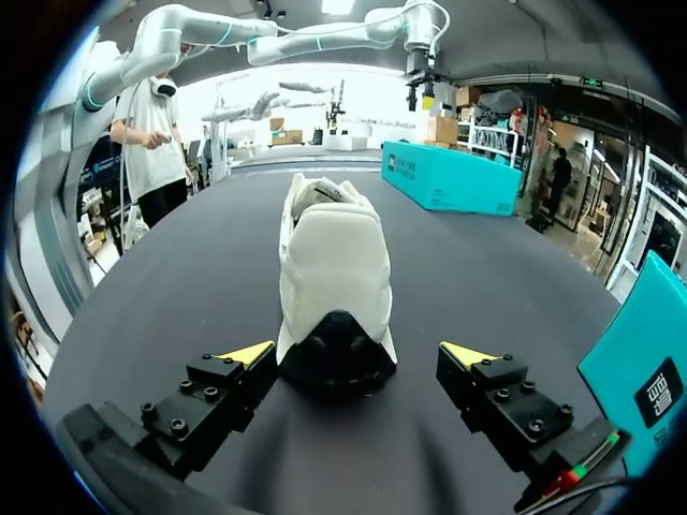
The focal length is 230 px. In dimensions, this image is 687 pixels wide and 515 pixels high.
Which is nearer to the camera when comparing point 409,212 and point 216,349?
point 216,349

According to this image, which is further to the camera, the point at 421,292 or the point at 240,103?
the point at 240,103

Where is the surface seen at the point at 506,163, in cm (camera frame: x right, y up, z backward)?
(222.6, 152.0, -262.1)

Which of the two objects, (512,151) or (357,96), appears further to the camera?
(357,96)

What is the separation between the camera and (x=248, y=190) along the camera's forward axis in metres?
0.583

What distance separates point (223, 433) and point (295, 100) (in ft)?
8.638

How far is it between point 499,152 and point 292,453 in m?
3.839

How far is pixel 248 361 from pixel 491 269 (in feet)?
1.047

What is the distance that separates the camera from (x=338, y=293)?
0.356 feet

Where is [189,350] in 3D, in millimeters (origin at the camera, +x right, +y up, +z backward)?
(-150, -77, -149)

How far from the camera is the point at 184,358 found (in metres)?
0.140

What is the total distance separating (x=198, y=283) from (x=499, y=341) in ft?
1.120

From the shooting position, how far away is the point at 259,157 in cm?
148.1

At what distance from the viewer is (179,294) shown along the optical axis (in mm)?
205

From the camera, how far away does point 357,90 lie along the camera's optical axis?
140.76 inches

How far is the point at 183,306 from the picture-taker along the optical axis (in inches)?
7.50

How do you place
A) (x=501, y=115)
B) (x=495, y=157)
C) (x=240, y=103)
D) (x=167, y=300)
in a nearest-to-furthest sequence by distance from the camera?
(x=167, y=300), (x=240, y=103), (x=501, y=115), (x=495, y=157)

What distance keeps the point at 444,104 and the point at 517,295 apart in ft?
17.897

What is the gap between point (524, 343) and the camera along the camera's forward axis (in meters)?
0.174

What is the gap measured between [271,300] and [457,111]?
5.514 m

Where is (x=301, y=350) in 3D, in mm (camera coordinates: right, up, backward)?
(-33, -49, -119)

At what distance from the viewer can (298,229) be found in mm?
106

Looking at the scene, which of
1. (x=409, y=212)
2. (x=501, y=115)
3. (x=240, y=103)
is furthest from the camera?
(x=501, y=115)
